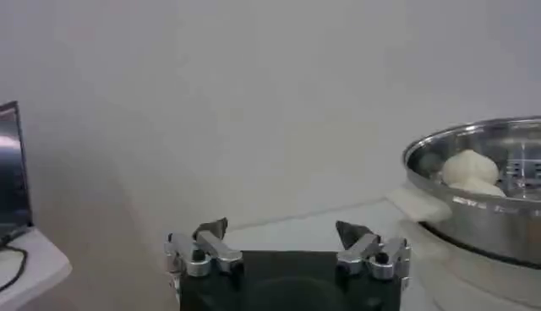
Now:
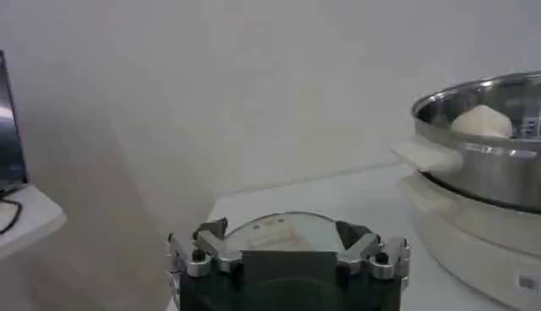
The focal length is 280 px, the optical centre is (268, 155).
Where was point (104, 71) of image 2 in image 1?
[109, 115]
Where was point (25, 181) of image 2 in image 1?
[30, 225]
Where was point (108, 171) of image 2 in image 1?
[110, 210]
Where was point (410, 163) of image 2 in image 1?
[403, 213]
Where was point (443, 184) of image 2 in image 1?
[435, 231]
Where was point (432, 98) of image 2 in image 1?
[421, 143]
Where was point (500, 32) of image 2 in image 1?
[481, 75]
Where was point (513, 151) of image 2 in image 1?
[497, 207]
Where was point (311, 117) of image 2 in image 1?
[308, 155]
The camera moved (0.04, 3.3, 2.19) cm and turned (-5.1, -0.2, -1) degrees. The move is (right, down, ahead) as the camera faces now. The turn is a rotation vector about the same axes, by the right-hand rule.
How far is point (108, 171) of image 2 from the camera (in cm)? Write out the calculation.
In image 1: (110, 210)
Lens distortion: small
Corrected for the turn = (110, 210) rotated by (5.1, 0.2, 1) degrees = (113, 182)
Disparity in y = 182 − 171 = 11 px
Pixels from centre = 182 − 155 = 27 px
Depth = (focal length × move down − pixels from centre × move ahead) ÷ disparity = (280 × 3.3 − 27 × 2.19) ÷ 11 = (924 − 59.13) ÷ 11 = 864.87 ÷ 11 = 78.6 cm
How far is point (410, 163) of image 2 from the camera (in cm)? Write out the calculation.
In image 1: (403, 213)
Lens distortion: small
Corrected for the turn = (403, 213) rotated by (5.1, 0.2, 1) degrees = (401, 190)
Disparity in y = 190 − 163 = 27 px
Pixels from centre = 190 − 155 = 35 px
Depth = (focal length × move down − pixels from centre × move ahead) ÷ disparity = (280 × 3.3 − 35 × 2.19) ÷ 27 = (924 − 76.65) ÷ 27 = 847.35 ÷ 27 = 31.4 cm
